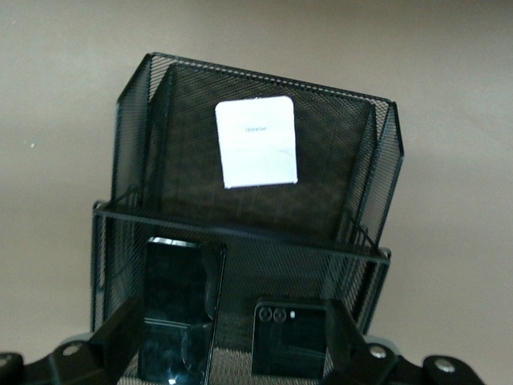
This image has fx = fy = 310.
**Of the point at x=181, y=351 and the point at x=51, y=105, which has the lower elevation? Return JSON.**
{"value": "point at x=51, y=105"}

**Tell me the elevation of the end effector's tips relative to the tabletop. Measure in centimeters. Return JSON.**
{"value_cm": 24.3}

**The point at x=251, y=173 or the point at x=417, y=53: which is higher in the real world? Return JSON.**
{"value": "point at x=251, y=173"}

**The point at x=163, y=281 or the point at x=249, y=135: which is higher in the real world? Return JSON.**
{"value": "point at x=163, y=281"}

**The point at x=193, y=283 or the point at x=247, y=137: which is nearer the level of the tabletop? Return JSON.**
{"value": "point at x=247, y=137"}

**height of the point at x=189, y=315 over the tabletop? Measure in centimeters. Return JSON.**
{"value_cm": 13.1}

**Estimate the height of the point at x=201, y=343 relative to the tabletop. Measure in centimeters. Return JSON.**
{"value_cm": 13.1}

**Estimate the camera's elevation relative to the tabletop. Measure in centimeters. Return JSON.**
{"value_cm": 38.7}

